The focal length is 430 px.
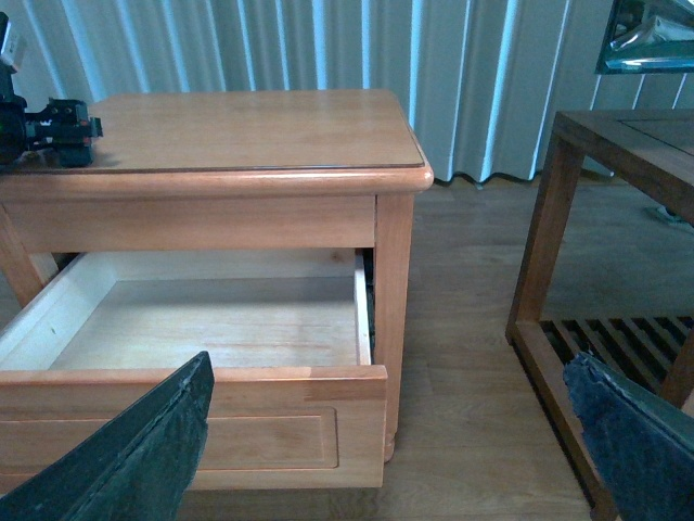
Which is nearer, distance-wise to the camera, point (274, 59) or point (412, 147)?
point (412, 147)

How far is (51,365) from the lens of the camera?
462 mm

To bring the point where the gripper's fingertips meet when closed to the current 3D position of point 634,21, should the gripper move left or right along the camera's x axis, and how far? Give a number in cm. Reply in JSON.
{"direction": "right", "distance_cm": 27.3}

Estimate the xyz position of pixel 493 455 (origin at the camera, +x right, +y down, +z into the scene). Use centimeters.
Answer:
(23.5, 30.5, 69.0)

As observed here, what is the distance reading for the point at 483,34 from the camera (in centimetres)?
139.5

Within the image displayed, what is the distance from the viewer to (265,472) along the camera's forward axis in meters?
0.37

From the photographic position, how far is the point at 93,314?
535mm

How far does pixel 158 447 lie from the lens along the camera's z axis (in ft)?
0.24

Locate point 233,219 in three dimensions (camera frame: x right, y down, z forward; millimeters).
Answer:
(-115, -46, 435)

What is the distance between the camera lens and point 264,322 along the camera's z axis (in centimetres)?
52.1

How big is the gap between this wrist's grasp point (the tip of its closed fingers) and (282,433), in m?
0.27

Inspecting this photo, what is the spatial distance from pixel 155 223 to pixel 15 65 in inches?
6.60

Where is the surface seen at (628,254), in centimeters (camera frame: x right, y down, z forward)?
(80.1, -3.2, 122.1)

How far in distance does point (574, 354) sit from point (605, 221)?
799 mm

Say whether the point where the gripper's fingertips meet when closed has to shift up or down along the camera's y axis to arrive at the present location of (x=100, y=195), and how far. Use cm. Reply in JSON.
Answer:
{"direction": "up", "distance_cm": 8.9}

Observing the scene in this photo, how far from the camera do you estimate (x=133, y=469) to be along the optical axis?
0.07m

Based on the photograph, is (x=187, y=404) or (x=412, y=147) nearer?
(x=187, y=404)

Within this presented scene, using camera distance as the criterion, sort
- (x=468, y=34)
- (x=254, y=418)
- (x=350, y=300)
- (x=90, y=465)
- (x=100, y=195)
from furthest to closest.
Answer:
(x=468, y=34) → (x=350, y=300) → (x=100, y=195) → (x=254, y=418) → (x=90, y=465)

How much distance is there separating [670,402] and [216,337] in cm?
50.2

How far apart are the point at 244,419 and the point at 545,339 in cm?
67.7

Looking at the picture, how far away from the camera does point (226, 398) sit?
0.32 meters

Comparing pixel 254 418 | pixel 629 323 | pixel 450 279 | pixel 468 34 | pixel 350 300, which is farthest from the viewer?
pixel 468 34

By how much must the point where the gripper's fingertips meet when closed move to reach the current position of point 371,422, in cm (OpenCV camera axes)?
(1.0, 9.9, 23.3)

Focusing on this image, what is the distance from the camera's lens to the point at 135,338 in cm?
50.1

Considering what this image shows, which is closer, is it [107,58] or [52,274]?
[52,274]

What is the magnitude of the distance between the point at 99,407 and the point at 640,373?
824mm

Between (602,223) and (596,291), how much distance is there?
0.43 meters
